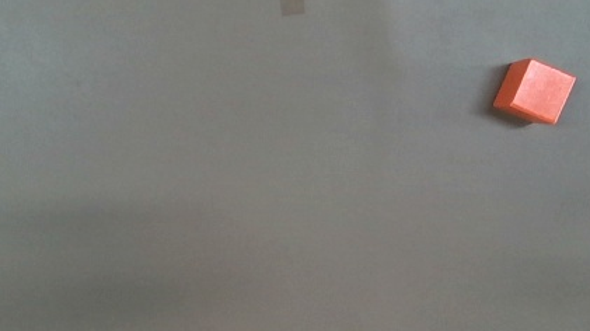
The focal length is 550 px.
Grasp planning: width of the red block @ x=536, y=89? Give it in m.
0.060 metres.
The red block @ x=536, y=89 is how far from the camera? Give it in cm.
52.1 centimetres.
